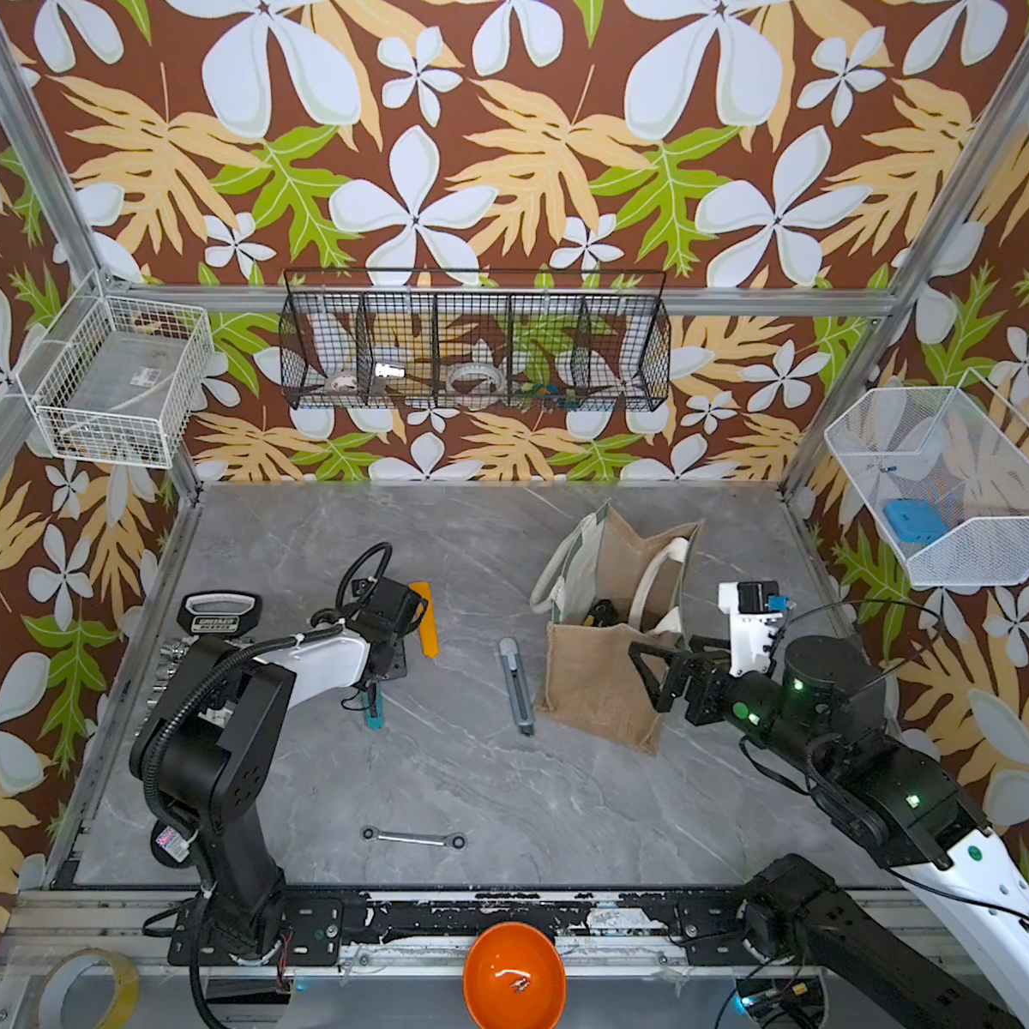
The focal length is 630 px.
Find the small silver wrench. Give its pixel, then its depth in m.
(454, 840), 0.821 m
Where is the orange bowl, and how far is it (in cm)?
(514, 976), 72.1 cm
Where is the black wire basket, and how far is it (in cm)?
(521, 340), 98.2 cm
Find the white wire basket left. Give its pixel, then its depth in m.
(114, 379), 0.861 m
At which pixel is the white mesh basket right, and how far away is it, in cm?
(964, 494), 83.1 cm
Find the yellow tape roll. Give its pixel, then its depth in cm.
(51, 992), 68.6 cm
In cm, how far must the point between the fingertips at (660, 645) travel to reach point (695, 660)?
9.9
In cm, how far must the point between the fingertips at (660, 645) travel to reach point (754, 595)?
13.8
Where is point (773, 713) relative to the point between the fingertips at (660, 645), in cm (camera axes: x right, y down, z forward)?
6.2, 4.3, -12.7
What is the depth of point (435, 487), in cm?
125.9
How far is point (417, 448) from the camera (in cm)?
119.8
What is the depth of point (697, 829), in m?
0.835
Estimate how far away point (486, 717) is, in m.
0.935
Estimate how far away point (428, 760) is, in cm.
89.3
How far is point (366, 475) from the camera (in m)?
1.256
